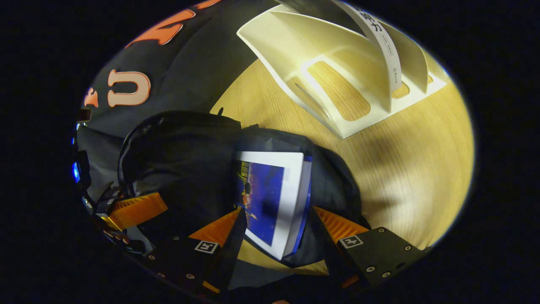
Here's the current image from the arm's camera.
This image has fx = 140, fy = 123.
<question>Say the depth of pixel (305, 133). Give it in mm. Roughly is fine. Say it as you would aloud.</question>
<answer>two hundred eighteen millimetres</answer>
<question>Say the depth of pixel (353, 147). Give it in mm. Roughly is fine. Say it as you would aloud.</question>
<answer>one hundred fifty-seven millimetres</answer>
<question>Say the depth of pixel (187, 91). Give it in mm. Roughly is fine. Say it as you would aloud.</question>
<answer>four hundred ninety-six millimetres</answer>
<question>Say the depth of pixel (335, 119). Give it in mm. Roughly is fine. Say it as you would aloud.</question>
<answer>one hundred seventy-eight millimetres</answer>
